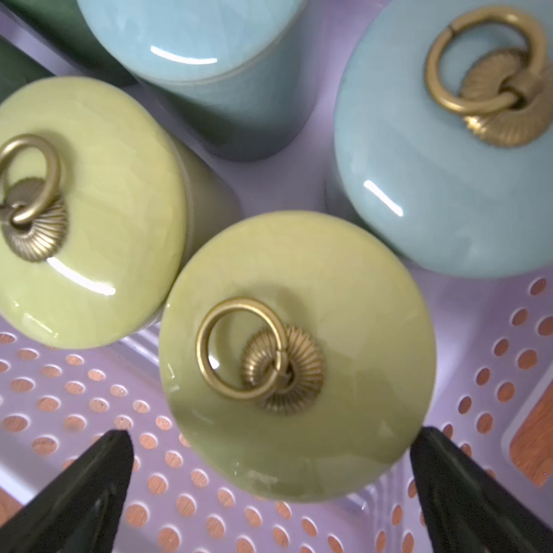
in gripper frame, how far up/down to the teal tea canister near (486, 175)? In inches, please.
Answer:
up: 2.9
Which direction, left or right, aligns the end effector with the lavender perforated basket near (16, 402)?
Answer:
left
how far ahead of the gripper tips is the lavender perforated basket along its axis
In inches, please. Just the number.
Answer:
1.1
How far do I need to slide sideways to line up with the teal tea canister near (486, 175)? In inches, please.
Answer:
right: 2.0
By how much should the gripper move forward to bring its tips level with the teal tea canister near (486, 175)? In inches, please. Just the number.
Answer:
0.6
